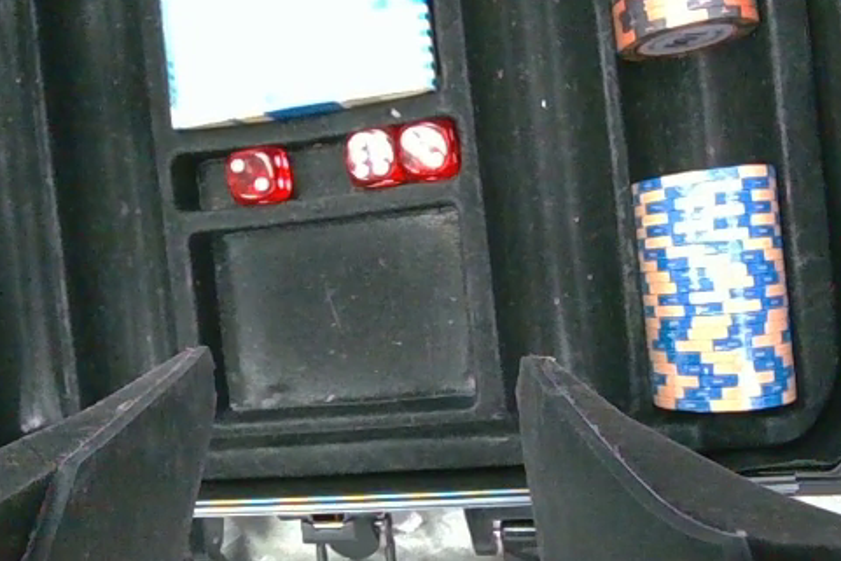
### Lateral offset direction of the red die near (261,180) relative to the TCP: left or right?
Left.

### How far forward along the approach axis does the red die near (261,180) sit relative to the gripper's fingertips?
Roughly 0.107 metres.

